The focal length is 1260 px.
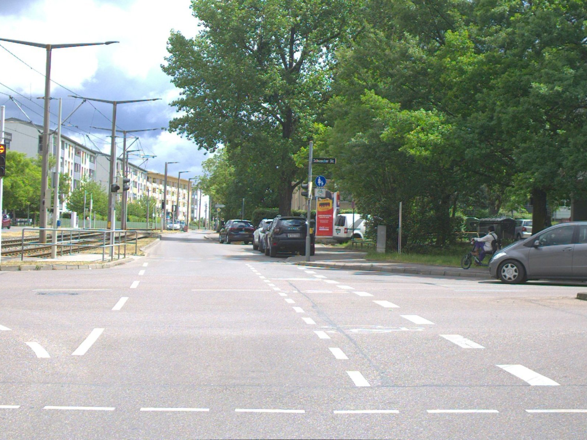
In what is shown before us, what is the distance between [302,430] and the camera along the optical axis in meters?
8.49

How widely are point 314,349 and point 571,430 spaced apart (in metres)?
5.25

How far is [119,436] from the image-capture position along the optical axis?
823 cm

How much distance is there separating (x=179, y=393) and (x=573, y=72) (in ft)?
86.0

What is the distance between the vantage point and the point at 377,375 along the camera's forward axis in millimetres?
11378

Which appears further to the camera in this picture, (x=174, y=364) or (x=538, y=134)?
(x=538, y=134)

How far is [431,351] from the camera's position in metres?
13.4

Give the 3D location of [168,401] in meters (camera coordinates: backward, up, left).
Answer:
(-9.69, -1.39, 0.97)

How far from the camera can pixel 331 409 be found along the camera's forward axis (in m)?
9.46

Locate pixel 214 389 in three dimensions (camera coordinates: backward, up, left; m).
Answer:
(-10.37, -1.39, 0.65)

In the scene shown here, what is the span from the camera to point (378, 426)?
8.69 metres

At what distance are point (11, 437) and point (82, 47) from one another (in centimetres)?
5409

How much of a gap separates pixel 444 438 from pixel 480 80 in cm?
3606

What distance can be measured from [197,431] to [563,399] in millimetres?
3193

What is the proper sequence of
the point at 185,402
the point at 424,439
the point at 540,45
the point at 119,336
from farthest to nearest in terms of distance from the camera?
1. the point at 540,45
2. the point at 119,336
3. the point at 185,402
4. the point at 424,439

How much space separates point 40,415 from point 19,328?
21.1 ft

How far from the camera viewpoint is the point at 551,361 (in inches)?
493

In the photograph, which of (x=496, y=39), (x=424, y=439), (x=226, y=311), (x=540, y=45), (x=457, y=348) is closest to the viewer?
(x=424, y=439)

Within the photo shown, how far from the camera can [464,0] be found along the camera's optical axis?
152 ft

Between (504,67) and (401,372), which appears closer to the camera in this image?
(401,372)

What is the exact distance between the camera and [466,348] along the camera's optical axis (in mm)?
13755

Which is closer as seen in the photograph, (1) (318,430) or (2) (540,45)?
(1) (318,430)

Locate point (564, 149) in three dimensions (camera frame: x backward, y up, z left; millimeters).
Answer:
(-35868, 1984, -7729)
